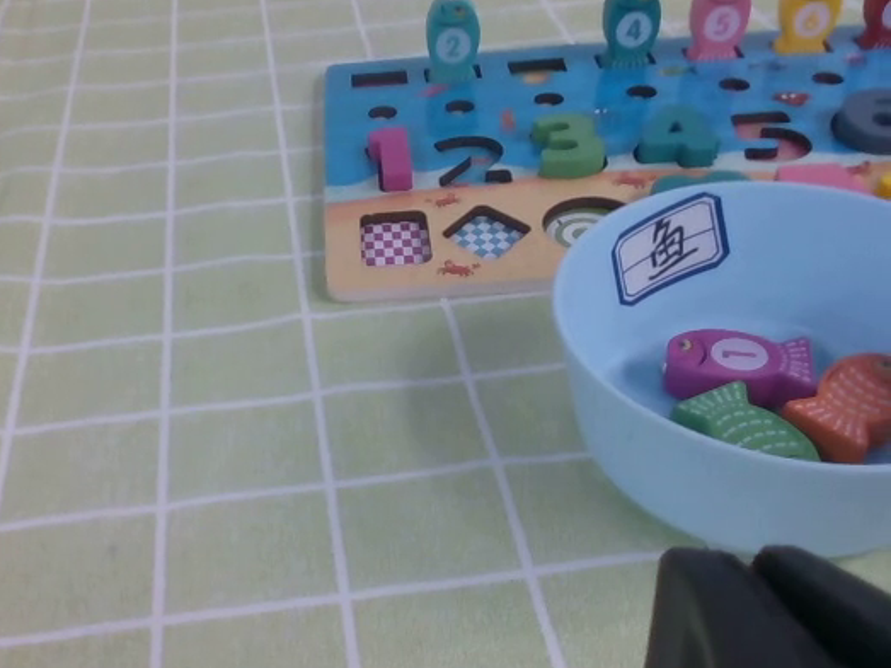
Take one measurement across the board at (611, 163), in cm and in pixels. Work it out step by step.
Real span: about 20.0 cm
Opposite edges: (325, 183), (853, 147)
Span in the image = sqrt((853 - 325)^2 + (183 - 147)^2) = 529 px
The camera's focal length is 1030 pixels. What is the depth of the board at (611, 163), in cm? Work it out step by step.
Depth = focal length * real span / span in the image = 1030 * 20.0 / 529 = 38.9 cm
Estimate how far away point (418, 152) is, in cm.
41.9
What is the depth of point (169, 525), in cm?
28.3
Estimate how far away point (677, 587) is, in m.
0.108
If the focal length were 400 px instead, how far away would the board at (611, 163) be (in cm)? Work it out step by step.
Depth = focal length * real span / span in the image = 400 * 20.0 / 529 = 15.1 cm
